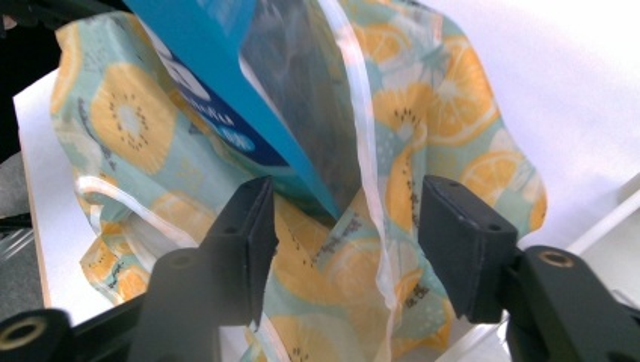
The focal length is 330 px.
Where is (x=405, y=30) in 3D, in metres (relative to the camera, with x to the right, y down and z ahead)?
(0.032, -0.056, 0.123)

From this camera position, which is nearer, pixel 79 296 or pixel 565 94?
pixel 565 94

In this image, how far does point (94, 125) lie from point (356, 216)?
0.12 m

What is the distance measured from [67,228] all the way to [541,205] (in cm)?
32.8

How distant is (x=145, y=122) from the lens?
0.446 feet

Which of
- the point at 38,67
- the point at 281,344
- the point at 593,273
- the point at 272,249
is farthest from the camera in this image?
the point at 38,67

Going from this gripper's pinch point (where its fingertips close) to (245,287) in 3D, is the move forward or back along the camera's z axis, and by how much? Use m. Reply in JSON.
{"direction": "back", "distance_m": 0.040}

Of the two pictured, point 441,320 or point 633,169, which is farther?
point 633,169

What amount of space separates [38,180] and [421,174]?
34.4 centimetres

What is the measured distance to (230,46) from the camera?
79 mm

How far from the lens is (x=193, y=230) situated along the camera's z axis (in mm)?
129

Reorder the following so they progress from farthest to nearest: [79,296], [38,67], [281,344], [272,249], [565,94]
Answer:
[38,67], [79,296], [565,94], [281,344], [272,249]

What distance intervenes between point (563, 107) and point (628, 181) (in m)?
0.06

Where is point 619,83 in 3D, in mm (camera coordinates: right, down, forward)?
(185, -60, 201)

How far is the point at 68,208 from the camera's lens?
0.28 m

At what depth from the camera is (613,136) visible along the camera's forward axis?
0.619 feet

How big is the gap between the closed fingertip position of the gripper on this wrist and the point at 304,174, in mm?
22

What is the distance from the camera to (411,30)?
0.400 feet

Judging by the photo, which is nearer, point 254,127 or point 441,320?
point 254,127

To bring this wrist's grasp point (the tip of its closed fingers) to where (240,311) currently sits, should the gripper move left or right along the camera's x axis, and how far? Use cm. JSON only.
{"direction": "left", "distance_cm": 2.7}

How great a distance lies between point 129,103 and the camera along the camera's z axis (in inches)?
5.35

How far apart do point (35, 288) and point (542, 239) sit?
144.6cm

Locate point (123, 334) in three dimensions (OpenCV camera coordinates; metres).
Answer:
(-0.038, 0.030, 0.063)

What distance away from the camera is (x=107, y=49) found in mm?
137

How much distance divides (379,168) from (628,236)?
0.485 feet

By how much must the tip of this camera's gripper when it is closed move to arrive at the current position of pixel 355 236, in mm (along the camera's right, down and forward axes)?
(7, 19, 36)

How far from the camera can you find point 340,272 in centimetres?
14.1
